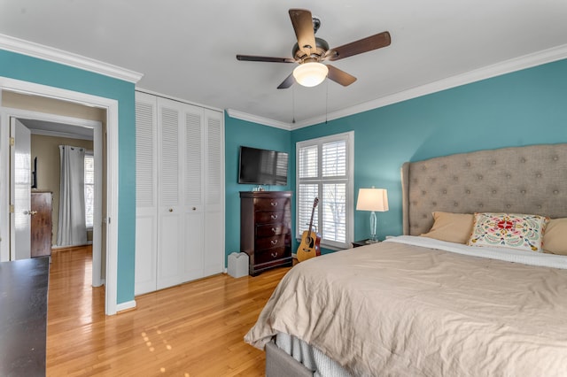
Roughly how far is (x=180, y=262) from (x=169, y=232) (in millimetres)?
432

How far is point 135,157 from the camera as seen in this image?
9.29ft

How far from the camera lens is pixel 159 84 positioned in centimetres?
294

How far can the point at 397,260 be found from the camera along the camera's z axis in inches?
68.4

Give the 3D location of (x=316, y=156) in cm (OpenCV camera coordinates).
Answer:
(56, -54, 428)

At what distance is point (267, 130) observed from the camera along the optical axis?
4371 millimetres

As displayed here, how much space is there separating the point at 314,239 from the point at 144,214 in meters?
2.30

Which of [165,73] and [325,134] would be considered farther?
[325,134]

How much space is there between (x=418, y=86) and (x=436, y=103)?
0.93 ft

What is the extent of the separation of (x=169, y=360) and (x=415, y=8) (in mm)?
3014

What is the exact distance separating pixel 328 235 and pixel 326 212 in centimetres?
36

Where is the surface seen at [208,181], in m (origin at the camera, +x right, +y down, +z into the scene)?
(-1.08, -0.10, 3.69)

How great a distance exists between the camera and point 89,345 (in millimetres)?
2049

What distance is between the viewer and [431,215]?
2834 mm

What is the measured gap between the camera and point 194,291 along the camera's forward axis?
3.14 meters

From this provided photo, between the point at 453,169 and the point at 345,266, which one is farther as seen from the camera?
the point at 453,169

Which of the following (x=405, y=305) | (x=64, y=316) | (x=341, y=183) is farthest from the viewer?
(x=341, y=183)

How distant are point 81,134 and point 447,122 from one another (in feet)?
21.4

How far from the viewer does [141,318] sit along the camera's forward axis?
250 cm

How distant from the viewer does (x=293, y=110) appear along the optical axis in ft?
12.6

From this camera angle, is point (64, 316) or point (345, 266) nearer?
point (345, 266)

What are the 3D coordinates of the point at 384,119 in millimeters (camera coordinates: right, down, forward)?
(1327, -918, 3369)

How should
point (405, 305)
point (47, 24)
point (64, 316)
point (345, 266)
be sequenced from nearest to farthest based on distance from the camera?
point (405, 305)
point (345, 266)
point (47, 24)
point (64, 316)
